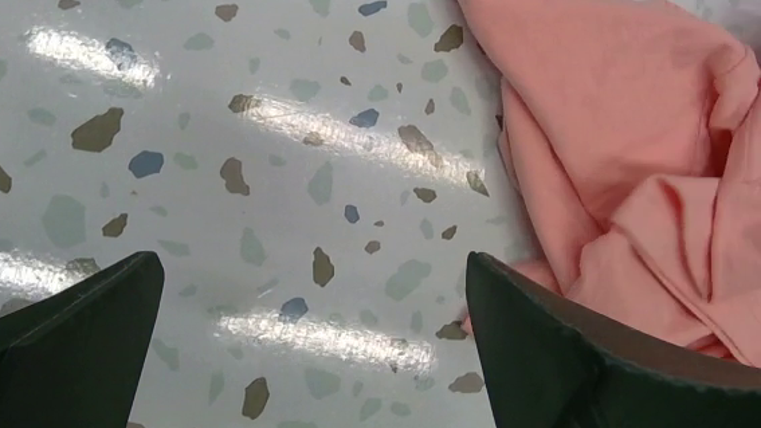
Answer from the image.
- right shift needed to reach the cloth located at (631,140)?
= Yes
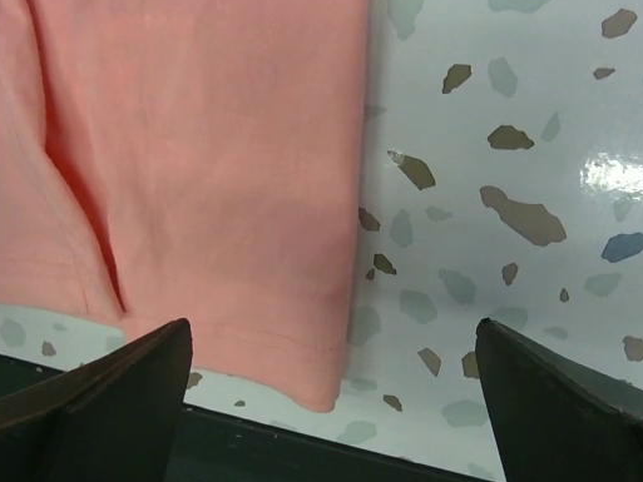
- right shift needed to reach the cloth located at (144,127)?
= No
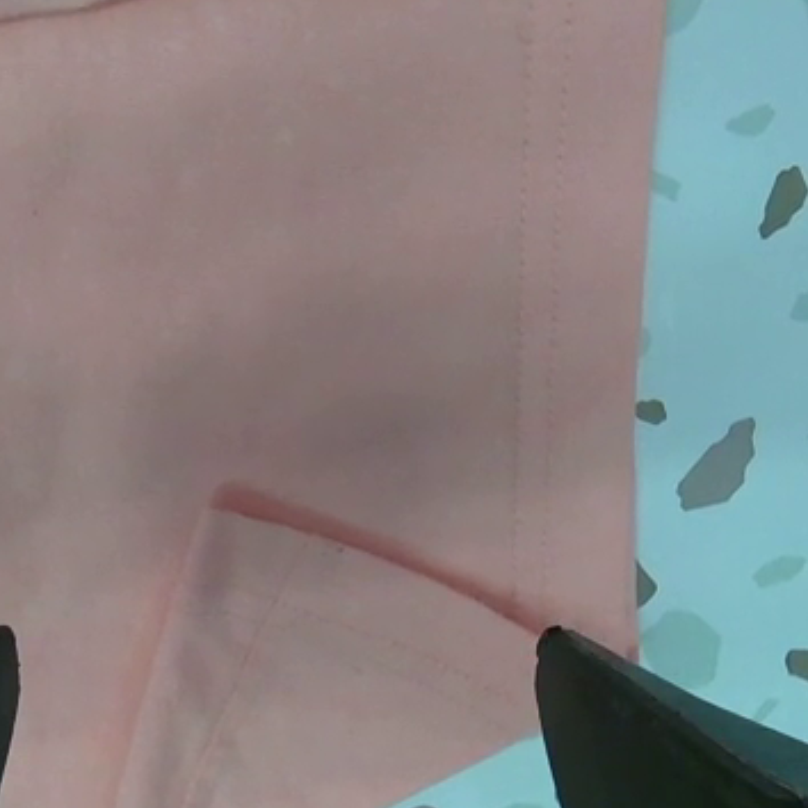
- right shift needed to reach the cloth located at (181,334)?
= No
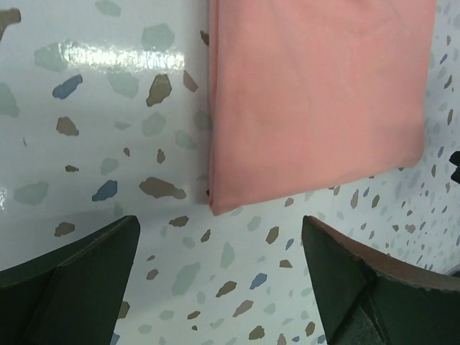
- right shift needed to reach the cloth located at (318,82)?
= Yes
